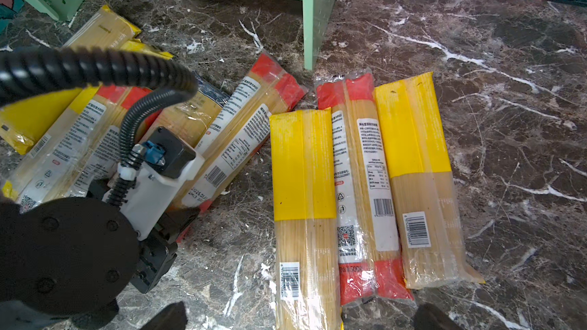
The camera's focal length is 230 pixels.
Break down the path from the hand to the red-ended pack located at (243, 127) into its three gripper-frame parts. Use centimetres. Format: JSON Positive means right and down and forward.
Answer:
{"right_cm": -7.2, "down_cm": -0.8, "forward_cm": 25.5}
